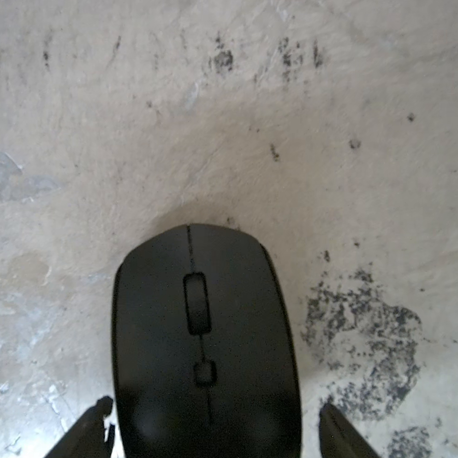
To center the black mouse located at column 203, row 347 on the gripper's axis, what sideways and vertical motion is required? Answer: Left by 0.2 centimeters, then up by 2.1 centimeters.
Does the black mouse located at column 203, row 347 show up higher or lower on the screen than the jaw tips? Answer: Higher.
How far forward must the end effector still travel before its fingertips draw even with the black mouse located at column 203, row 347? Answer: 0.8 centimeters.
